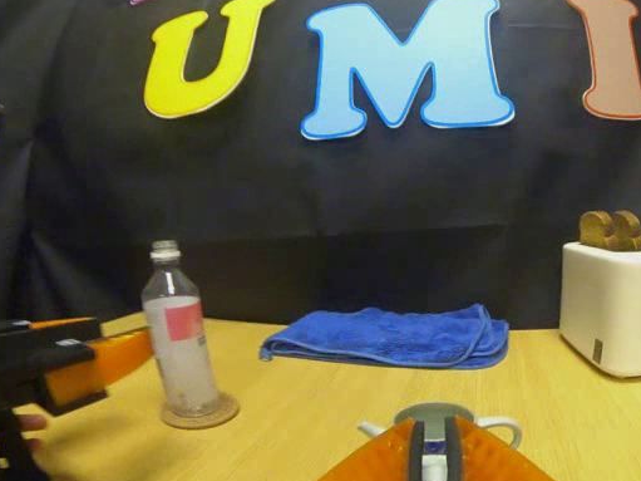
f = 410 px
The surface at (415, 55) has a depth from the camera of 0.605 metres.
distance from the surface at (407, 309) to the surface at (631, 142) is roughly 0.512 metres
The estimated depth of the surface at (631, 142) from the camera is 0.498 metres.
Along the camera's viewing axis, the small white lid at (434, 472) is 0.094 metres out.
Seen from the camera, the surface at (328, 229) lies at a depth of 0.669 metres.
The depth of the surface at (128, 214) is 0.776 metres.
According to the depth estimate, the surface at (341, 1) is 0.658 metres from the camera.
